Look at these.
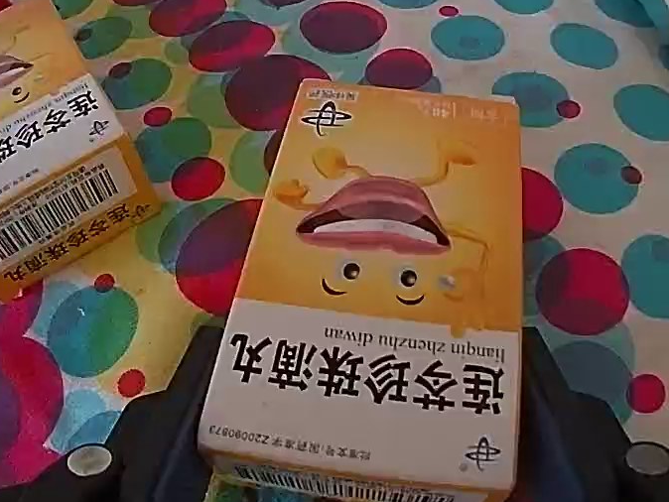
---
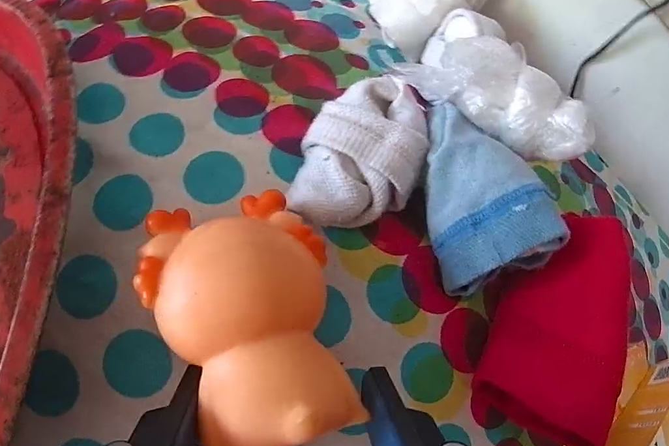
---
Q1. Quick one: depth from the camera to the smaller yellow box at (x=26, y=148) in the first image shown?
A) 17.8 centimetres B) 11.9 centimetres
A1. B)

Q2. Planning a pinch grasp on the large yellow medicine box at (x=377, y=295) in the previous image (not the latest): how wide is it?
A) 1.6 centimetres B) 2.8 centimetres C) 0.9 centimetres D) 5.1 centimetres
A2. D)

